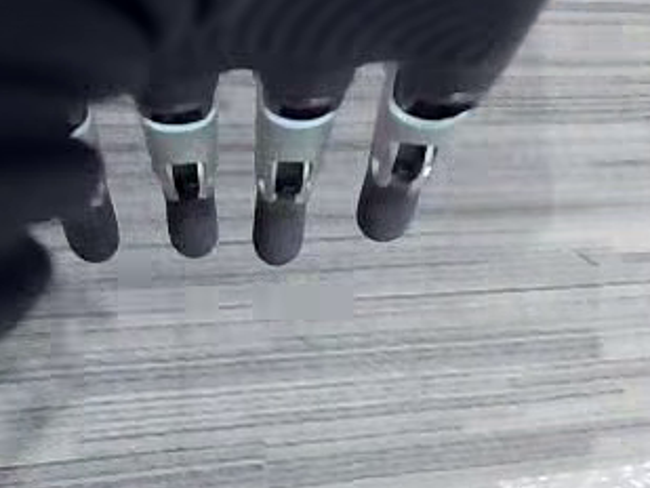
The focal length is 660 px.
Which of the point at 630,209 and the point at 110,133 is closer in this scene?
the point at 110,133

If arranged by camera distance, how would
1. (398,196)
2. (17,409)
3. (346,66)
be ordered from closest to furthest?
(346,66) → (398,196) → (17,409)

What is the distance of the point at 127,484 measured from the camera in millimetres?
511

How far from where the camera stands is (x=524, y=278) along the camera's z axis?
675 millimetres

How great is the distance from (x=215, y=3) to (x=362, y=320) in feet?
1.811

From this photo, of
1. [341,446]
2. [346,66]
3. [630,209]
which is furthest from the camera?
[630,209]

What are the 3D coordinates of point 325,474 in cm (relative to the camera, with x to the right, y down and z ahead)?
(0.1, 19.9, 57.2)

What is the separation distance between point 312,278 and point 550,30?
34.7 centimetres

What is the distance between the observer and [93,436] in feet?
1.670

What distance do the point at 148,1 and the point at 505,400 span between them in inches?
24.79

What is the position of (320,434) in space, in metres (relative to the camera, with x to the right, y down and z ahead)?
(-0.003, 0.166, 0.578)

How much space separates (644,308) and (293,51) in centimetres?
70.1

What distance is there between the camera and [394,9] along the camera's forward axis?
0.266ft

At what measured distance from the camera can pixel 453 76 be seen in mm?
100

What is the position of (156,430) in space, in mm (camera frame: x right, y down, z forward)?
(-137, 154, 528)

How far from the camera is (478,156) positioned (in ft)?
2.245

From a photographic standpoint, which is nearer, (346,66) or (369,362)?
(346,66)

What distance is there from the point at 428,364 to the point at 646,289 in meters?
0.236

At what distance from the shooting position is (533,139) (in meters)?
0.707

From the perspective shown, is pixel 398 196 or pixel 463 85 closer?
pixel 463 85

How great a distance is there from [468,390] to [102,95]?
0.604 meters

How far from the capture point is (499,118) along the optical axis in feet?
2.294

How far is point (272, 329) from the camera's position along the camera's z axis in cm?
58.2
